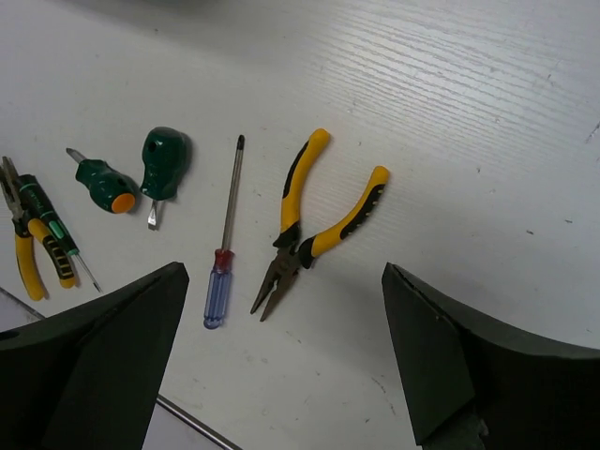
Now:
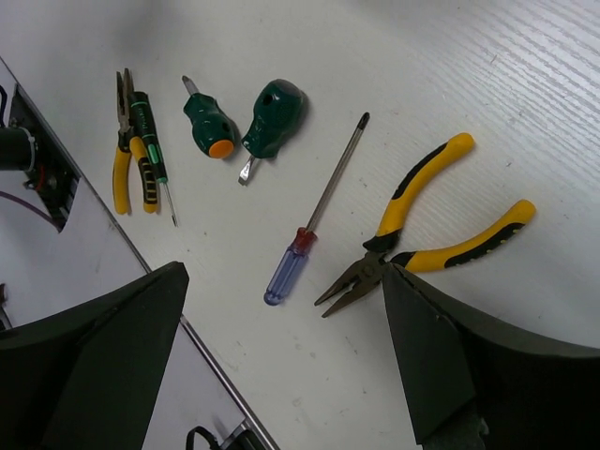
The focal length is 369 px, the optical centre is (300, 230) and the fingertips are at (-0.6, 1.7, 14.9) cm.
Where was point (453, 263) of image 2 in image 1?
[346, 233]
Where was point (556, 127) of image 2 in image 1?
[381, 106]
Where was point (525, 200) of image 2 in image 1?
[379, 166]
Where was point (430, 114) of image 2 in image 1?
[290, 122]
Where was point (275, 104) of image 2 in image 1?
[160, 149]
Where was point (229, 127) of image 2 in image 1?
[124, 181]
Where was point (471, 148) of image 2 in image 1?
[328, 139]
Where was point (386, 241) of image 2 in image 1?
[290, 234]
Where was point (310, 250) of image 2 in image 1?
[232, 266]
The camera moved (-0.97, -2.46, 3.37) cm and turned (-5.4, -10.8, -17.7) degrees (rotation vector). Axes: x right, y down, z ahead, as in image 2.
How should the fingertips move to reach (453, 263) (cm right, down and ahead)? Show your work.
In image 1: (346, 233)
Lens distortion: small
Without the rotation = (346, 233) rotated by (5.4, 10.8, 17.7) degrees = (420, 224)
Disparity in y = 224 - 263 = -39 px
Pixels from centre = 224 - 230 = -6 px
Depth = (focal length * move down - pixels from centre * move ahead) / disparity = (369 * (-2.46) - (-6) * 3.37) / (-39) = (-907.74 - (-20.22)) / (-39) = -887.52 / (-39) = 22.8 cm
Right of the camera = (x - centre x) * depth / focal length = (453 - 300) * 22.8 / 369 = 9.5 cm
Down from the camera = (y - centre y) * depth / focal length = (263 - 230) * 22.8 / 369 = 2.0 cm
From the fingertips = (right, down, depth) - fingertips = (9.5, 2.0, 22.8) - (-0.6, 1.7, 14.9) = (10.1, 0.3, 7.9) cm
Between the fingers? no
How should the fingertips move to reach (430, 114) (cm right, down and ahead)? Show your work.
In image 1: (290, 122)
Lens distortion: small
Without the rotation = (290, 122) rotated by (5.4, 10.8, 17.7) degrees = (401, 94)
Disparity in x = 401 - 430 = -29 px
Pixels from centre = 401 - 300 = 101 px
Depth = (focal length * move right - pixels from centre * move ahead) / disparity = (369 * (-0.97) - 101 * 3.37) / (-29) = (-357.93 - 340.37) / (-29) = -698.3 / (-29) = 24.1 cm
Right of the camera = (x - centre x) * depth / focal length = (430 - 300) * 24.1 / 369 = 8.5 cm
Down from the camera = (y - centre y) * depth / focal length = (114 - 230) * 24.1 / 369 = -7.6 cm
From the fingertips = (right, down, depth) - fingertips = (8.5, -7.6, 24.1) - (-0.6, 1.7, 14.9) = (9.1, -9.3, 9.2) cm
Between the fingers? no
